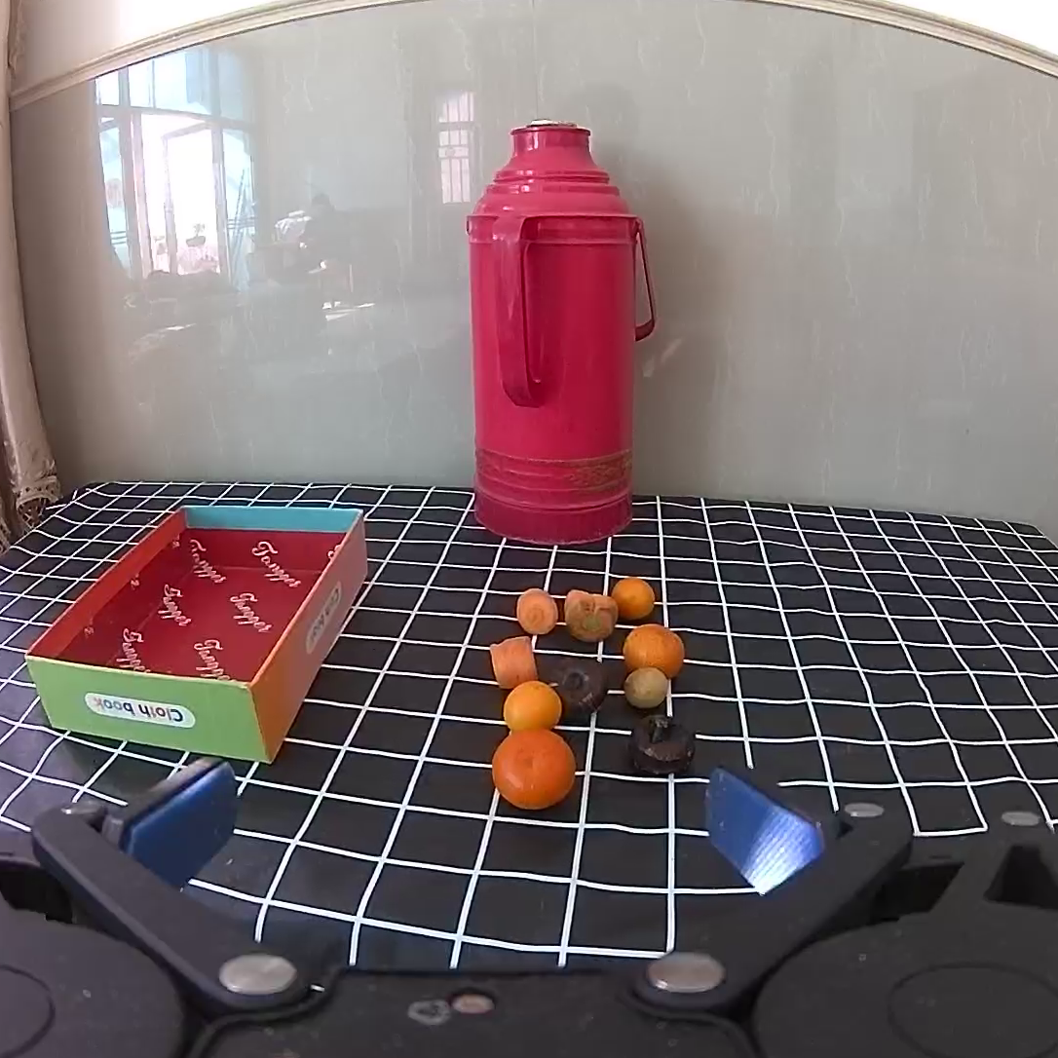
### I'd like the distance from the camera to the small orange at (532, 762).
Maybe 0.352 m.

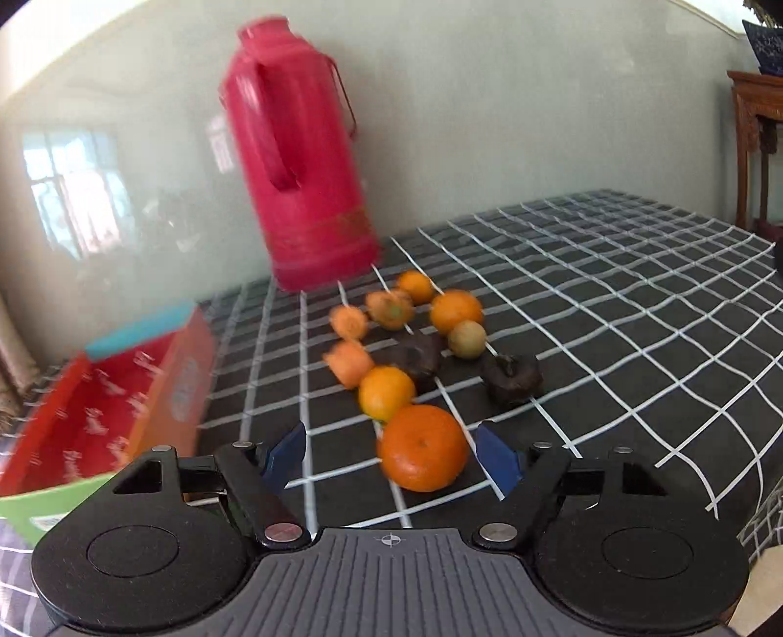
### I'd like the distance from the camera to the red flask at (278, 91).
Maybe 0.315 m.

